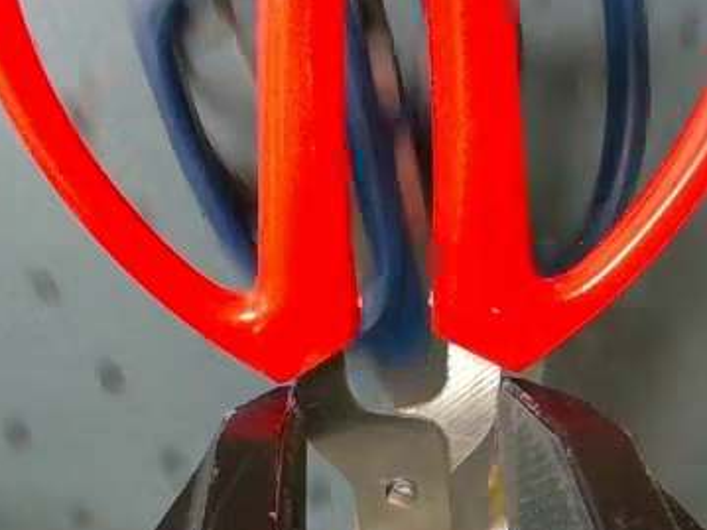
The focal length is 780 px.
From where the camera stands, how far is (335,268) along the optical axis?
0.090 m

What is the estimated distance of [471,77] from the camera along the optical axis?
0.283 feet

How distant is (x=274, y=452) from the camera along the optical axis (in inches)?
3.15

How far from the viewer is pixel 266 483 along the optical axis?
7.6 centimetres

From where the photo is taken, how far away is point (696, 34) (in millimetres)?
182

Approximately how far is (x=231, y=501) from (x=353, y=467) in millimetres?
40

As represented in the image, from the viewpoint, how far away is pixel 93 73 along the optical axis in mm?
164

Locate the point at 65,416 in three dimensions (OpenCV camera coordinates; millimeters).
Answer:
(-67, 35, 177)

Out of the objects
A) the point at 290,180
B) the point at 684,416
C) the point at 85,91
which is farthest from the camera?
the point at 684,416

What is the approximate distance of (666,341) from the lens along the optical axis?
199mm

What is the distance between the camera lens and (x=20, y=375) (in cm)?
17.4

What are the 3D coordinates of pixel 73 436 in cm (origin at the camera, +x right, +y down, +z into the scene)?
(-6.6, 4.0, 17.8)

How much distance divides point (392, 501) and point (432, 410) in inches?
0.71

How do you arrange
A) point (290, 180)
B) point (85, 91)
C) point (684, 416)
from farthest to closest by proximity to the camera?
1. point (684, 416)
2. point (85, 91)
3. point (290, 180)

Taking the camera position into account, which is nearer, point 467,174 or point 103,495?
point 467,174

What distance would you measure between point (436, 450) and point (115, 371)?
3.72 inches

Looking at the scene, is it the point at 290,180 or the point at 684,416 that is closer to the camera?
the point at 290,180

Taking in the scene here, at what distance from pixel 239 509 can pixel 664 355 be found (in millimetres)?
155

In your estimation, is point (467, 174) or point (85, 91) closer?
point (467, 174)

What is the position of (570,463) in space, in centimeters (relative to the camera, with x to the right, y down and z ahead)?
(2.2, 2.0, 7.7)

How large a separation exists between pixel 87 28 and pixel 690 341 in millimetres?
160

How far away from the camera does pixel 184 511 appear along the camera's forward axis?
2.91 inches
